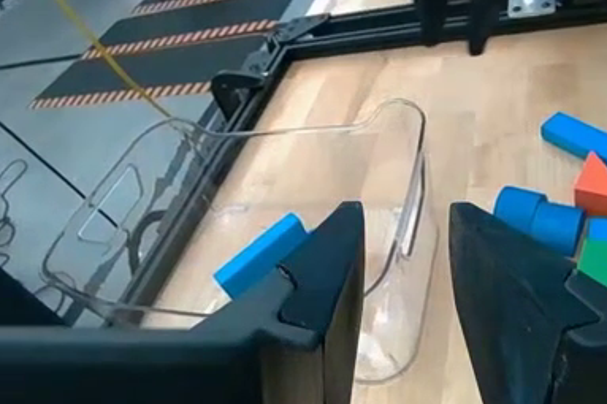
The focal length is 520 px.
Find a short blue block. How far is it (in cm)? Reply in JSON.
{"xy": [286, 235], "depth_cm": 38.9}
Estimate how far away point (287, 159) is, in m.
0.527
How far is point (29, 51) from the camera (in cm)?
385.1
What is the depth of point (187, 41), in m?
3.084
